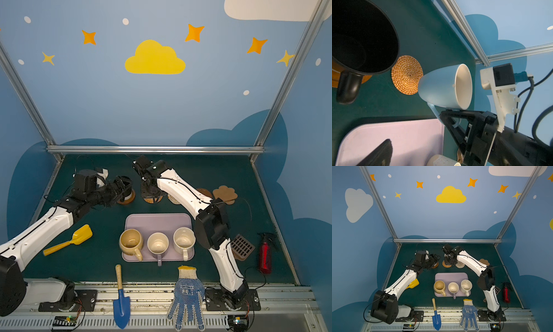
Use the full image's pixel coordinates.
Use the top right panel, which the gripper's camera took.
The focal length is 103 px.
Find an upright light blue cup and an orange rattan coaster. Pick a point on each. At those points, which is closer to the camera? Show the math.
Upright light blue cup: pixel (441, 86), depth: about 18.3 cm
Orange rattan coaster: pixel (406, 75), depth: about 29.2 cm
Compare the depths: 18.3 < 29.2
Closer: upright light blue cup
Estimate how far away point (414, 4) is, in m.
0.330
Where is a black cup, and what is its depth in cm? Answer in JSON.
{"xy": [353, 33], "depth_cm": 18.1}
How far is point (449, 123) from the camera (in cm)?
19.3
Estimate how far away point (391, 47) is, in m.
0.169
